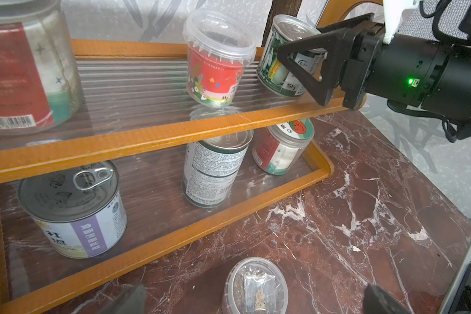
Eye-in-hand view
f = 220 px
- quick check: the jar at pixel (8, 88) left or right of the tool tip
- Left, judging by the image.
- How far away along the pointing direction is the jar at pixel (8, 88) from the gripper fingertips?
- 3.1 in in the pointing direction.
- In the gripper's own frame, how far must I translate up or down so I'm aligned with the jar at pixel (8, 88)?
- Shift 2.7 in up.
